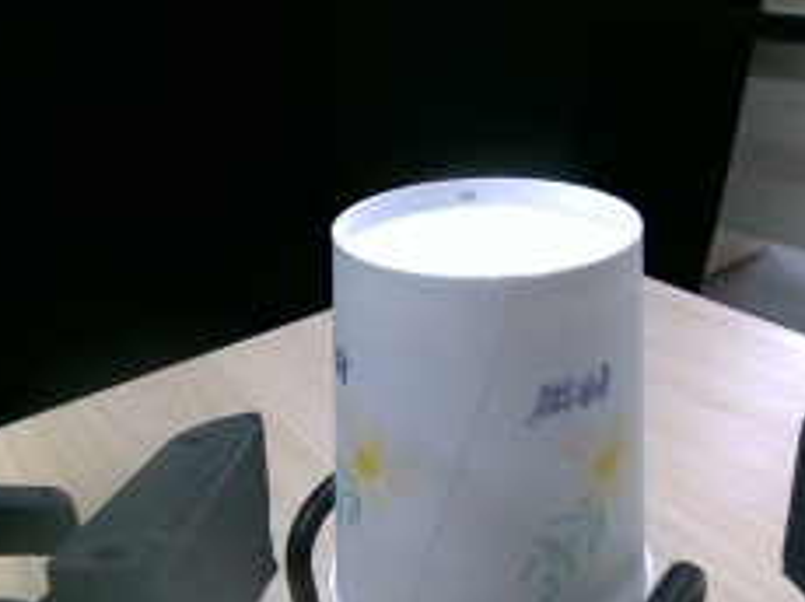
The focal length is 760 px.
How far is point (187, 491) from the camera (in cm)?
7.9
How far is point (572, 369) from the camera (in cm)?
11.8
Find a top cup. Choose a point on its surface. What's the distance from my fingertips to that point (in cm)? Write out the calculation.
Where the fingertips would meet: at (521, 456), depth ≈ 11.2 cm
Top cup: at (491, 575), depth ≈ 13.3 cm
Forward = object depth − fingertip depth = 13.3 − 11.2 = 2.1 cm
Right of the fingertips ≈ -0.3 cm
Down from the fingertips ≈ 2.2 cm
Total distance = √(forward² + right² + down²) = √(2.1² + (-0.3)² + 2.2²) = 3.1 cm
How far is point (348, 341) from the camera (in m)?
0.13
